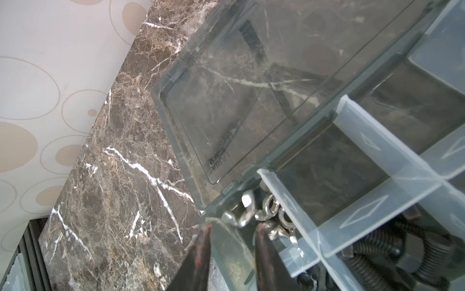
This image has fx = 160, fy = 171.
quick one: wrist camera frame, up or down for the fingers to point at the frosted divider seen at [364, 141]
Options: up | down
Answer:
up
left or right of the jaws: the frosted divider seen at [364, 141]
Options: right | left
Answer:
right
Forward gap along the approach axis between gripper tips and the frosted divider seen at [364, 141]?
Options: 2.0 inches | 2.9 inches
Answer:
2.0 inches
